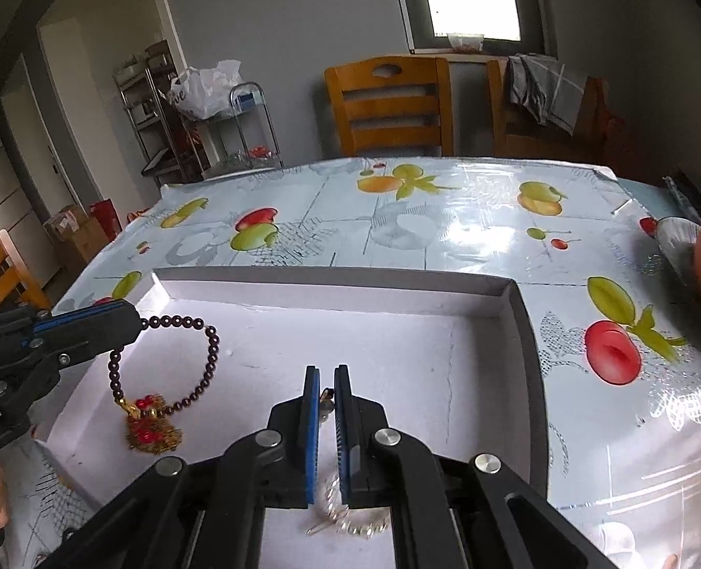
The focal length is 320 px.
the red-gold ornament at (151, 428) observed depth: 15.7 cm
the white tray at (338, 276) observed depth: 21.2 cm
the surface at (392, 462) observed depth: 7.2 cm
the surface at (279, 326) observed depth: 22.6 cm
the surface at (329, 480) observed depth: 13.9 cm
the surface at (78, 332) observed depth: 9.2 cm
